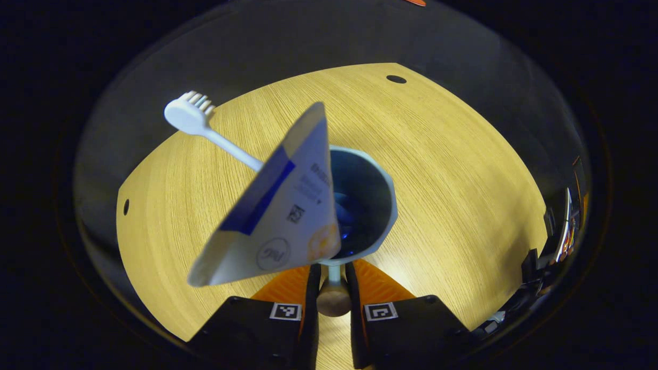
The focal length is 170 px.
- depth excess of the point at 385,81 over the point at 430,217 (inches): 7.4
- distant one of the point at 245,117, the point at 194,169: point at 245,117
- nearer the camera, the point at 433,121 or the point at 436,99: point at 433,121
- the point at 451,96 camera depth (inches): 16.4
